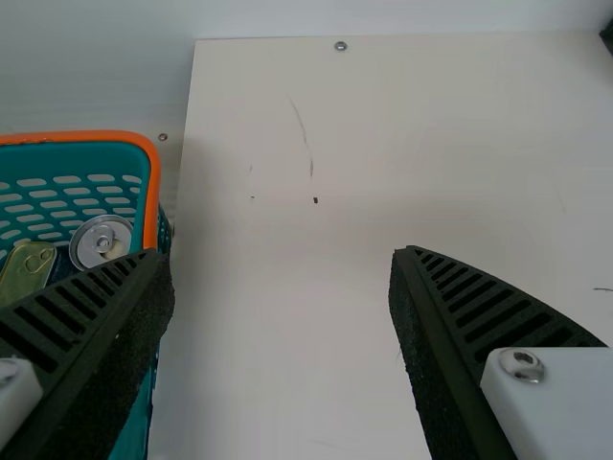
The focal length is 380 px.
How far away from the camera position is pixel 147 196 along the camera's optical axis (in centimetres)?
27.0

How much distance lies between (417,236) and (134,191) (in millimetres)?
279

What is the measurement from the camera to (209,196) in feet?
1.14

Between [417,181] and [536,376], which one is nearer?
[536,376]

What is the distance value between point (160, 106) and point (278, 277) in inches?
13.71

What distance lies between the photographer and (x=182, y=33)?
42.8cm

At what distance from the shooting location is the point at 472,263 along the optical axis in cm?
32.2

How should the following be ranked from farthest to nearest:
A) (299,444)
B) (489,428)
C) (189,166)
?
(189,166), (299,444), (489,428)

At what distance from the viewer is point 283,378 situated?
28.0 cm

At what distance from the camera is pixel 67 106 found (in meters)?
0.51

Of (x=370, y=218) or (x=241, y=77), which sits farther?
(x=241, y=77)

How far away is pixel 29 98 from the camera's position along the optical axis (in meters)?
0.50

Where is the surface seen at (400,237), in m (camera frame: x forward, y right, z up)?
(0.331, 0.083, -0.011)

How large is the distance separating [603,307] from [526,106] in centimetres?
21.6

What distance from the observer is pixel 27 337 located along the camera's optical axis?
0.07 m

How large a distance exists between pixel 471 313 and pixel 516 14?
482 millimetres

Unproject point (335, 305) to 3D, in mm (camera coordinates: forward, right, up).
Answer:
(304, 24, -66)
